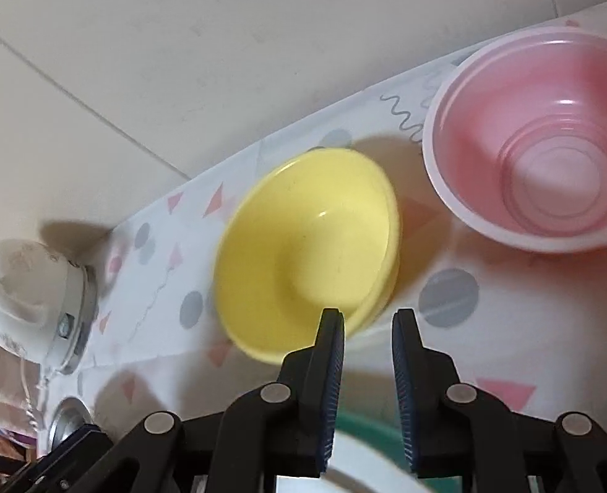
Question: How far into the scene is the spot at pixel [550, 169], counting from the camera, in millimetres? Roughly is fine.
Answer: 157mm.

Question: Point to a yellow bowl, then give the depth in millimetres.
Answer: [307, 244], 236mm

